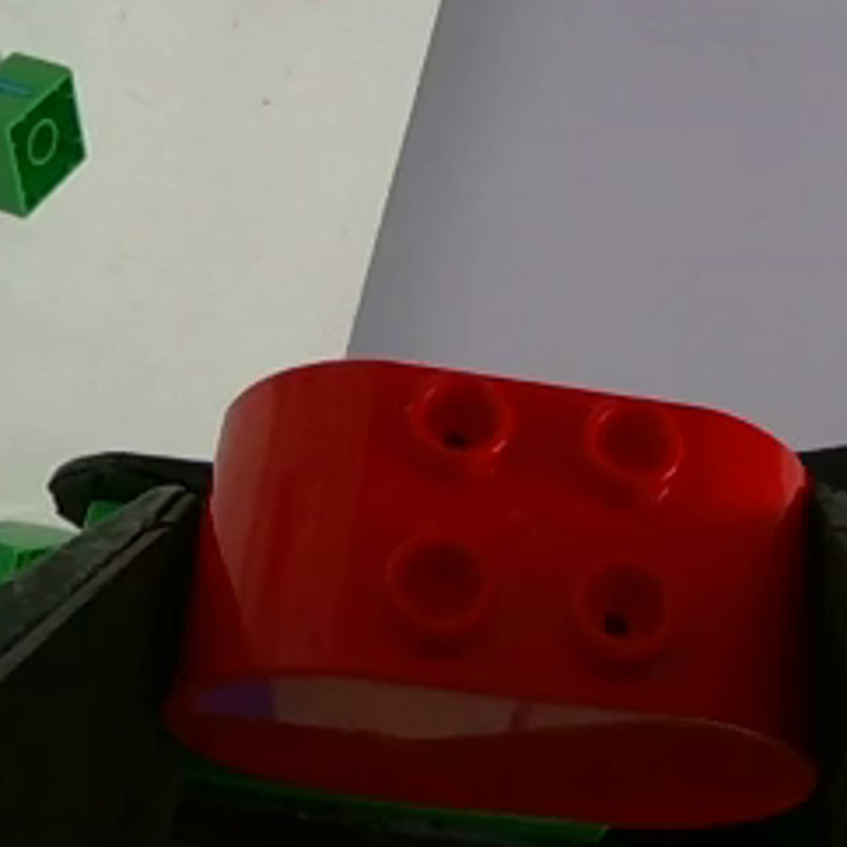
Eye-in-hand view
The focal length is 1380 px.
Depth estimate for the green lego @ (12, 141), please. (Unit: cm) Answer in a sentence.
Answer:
The green lego @ (12, 141) lies at roughly 37.8 cm from the camera.
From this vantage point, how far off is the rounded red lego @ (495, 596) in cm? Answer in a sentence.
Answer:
Looking through the camera, the rounded red lego @ (495, 596) is about 12.3 cm away.
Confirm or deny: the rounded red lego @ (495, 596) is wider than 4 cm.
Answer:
yes
